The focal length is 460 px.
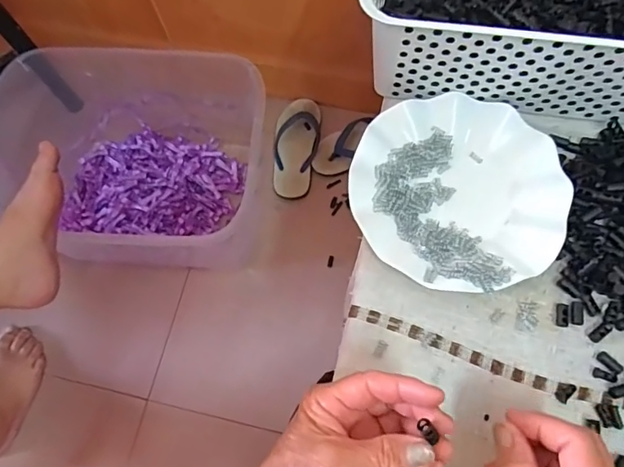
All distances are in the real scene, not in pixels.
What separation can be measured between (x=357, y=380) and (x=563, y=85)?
1.002 feet

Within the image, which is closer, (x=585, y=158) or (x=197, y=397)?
(x=585, y=158)

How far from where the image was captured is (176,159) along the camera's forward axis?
94.3cm

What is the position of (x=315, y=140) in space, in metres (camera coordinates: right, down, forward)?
(0.008, -0.197, 0.979)

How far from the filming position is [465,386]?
36.5 centimetres

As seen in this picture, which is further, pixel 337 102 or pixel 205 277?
pixel 337 102

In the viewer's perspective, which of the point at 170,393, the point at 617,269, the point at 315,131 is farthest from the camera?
the point at 315,131

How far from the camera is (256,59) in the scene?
0.942m

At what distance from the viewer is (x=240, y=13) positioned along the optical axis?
32.70 inches

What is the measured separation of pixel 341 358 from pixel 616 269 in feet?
0.775

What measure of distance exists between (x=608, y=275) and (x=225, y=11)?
0.752 meters

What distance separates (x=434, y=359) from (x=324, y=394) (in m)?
0.112

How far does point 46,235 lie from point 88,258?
0.269 m

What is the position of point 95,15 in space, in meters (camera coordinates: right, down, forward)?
(-0.480, -0.485, 1.020)

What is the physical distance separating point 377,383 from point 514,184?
231 mm

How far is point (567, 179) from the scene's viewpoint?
0.395 metres

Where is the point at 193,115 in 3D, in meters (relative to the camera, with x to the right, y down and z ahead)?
(-0.269, -0.269, 1.046)

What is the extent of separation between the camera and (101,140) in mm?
984

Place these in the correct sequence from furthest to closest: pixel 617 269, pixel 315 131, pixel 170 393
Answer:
pixel 315 131, pixel 170 393, pixel 617 269

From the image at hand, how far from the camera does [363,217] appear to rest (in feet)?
1.300

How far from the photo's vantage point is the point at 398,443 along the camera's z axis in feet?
0.927

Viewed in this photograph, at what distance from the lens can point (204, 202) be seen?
93.9 cm
